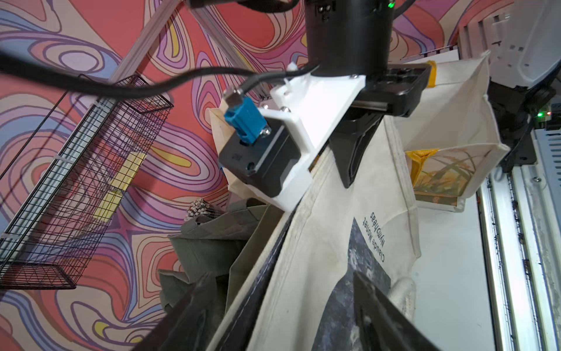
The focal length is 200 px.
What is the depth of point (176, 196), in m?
0.64
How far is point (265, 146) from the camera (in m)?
0.09
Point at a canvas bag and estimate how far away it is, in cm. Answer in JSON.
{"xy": [454, 149], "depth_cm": 25.4}
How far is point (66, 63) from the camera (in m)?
0.44
